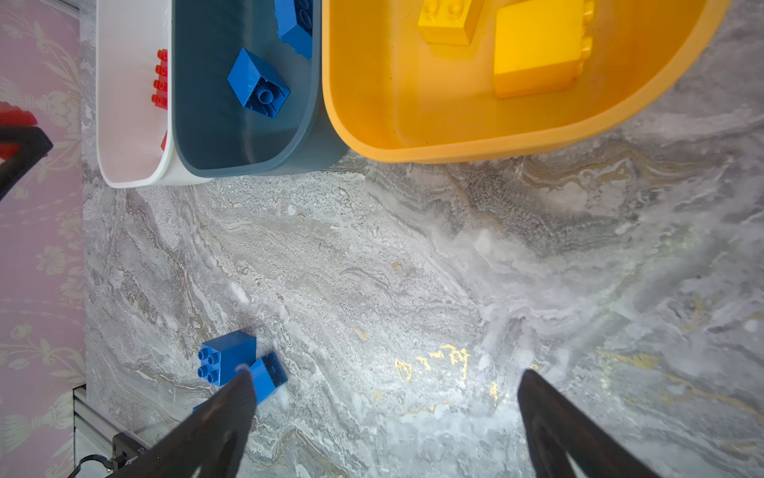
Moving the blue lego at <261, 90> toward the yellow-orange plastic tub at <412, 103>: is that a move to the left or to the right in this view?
right

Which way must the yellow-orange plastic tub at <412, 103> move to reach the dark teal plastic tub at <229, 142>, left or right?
left

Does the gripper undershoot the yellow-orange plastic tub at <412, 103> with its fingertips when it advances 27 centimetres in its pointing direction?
No

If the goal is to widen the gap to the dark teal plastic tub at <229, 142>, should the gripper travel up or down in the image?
down

